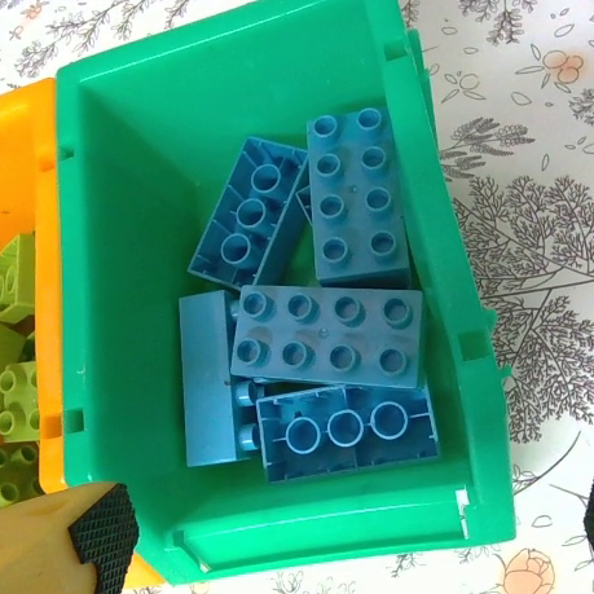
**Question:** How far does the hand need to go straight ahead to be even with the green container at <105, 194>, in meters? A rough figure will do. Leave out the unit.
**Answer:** 0.10

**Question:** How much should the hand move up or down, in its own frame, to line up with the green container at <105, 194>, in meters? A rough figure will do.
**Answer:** up 0.04

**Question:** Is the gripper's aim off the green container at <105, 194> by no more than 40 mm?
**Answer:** No.

